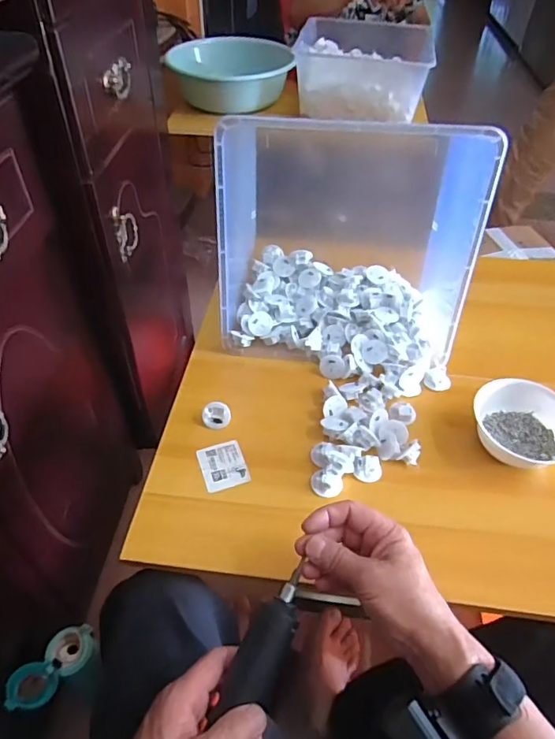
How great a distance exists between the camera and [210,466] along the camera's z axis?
0.576m

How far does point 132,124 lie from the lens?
0.769 m

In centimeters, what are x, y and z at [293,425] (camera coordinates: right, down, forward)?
(2.0, 6.7, 62.1)

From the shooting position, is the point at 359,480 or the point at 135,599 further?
the point at 359,480

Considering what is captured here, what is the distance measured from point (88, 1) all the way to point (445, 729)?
2.625 ft

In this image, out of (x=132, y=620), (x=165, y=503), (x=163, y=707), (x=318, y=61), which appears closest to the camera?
(x=163, y=707)

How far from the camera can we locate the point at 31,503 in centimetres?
67.2

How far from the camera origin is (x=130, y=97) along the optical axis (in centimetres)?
74.4

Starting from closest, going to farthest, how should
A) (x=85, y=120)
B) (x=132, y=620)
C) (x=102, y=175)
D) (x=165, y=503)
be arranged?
1. (x=132, y=620)
2. (x=165, y=503)
3. (x=85, y=120)
4. (x=102, y=175)

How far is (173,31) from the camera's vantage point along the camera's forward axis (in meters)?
1.392

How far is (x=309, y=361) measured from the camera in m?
0.680

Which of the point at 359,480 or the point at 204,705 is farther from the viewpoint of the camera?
the point at 359,480

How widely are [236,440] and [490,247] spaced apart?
35.59 inches

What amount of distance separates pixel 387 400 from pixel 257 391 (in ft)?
0.537

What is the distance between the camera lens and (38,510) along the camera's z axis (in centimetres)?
69.7

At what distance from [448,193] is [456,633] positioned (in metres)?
0.506

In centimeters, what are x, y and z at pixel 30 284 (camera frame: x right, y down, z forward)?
(-30.4, -10.4, 63.2)

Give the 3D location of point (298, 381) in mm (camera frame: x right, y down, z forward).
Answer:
(27, 16, 663)

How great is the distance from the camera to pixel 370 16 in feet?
4.812

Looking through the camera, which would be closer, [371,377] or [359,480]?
[359,480]

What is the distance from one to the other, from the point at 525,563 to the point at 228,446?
33.8cm

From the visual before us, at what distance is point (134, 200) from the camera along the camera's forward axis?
2.664ft

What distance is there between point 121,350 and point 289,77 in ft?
2.394
